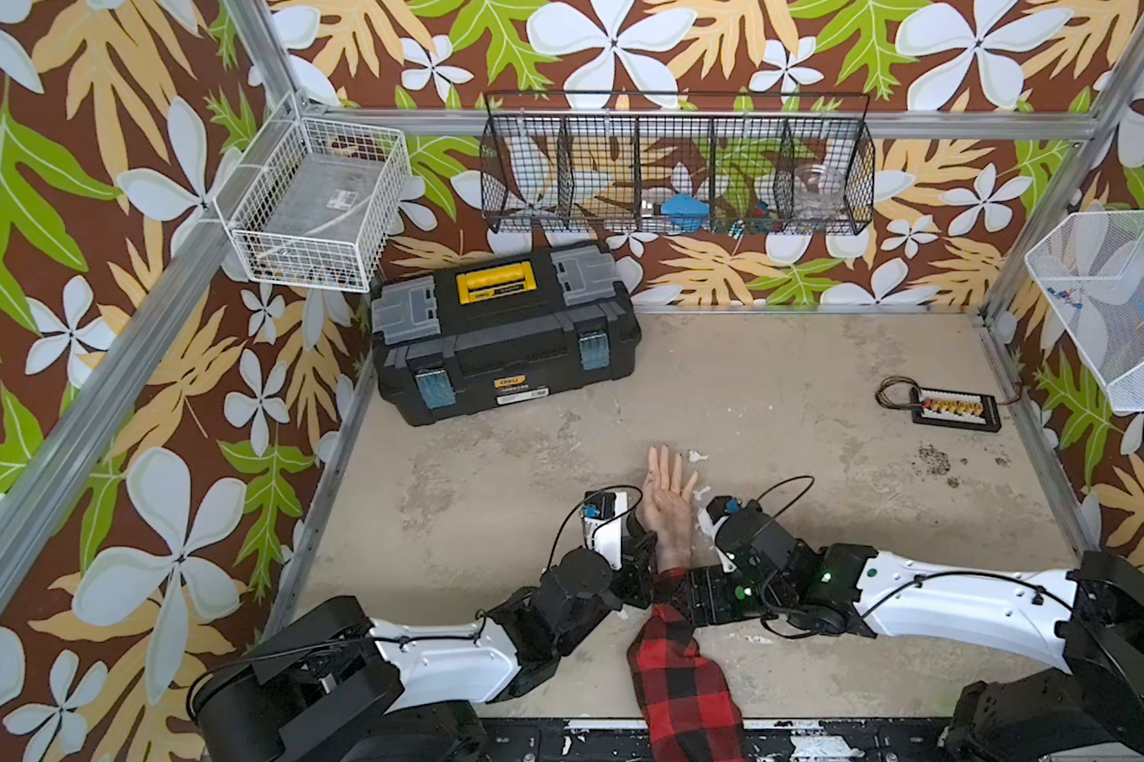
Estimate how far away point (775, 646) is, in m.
0.848
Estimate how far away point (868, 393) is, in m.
1.112
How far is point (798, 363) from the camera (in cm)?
115.9
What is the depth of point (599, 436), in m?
1.056
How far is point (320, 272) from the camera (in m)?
0.804
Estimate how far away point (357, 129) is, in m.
0.924
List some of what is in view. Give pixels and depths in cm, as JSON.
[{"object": "blue item in black basket", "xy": [687, 213], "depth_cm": 95.8}, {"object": "black wire basket", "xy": [603, 163], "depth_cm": 99.2}, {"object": "black power strip with cable", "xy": [956, 409], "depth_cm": 107.0}]
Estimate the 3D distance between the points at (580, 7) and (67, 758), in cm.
97.8
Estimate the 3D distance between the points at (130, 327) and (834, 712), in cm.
90.5
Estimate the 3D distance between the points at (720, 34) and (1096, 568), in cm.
76.2
